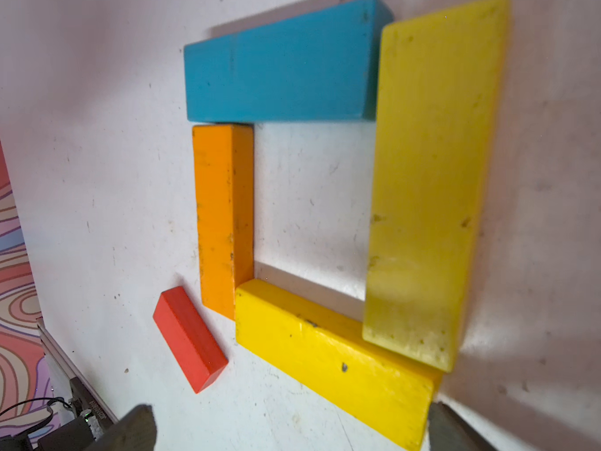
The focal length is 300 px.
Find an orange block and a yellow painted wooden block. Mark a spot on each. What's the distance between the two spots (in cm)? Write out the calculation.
Orange block: at (224, 151), depth ≈ 13.3 cm
Yellow painted wooden block: at (442, 50), depth ≈ 7.5 cm
Offset across the image ≈ 7.0 cm
Depth offset = 13.3 - 7.5 = 5.8 cm
Straight-line distance = √(offset across the image² + depth offset²) = √(7.0² + 5.8²) = 9.1 cm
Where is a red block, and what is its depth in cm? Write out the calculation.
Position in the image: (197, 352)
Edges: (161, 293), (213, 380)
Span in pixels = √((213 - 161)² + (380 - 293)²) = 101 px
Physical span ≈ 6.1 cm
Depth = focal length × physical span / span in pixels = 300 × 6.1 / 101 = 18.1 cm
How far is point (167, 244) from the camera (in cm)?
20.6
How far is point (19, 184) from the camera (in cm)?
45.5
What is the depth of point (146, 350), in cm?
26.7
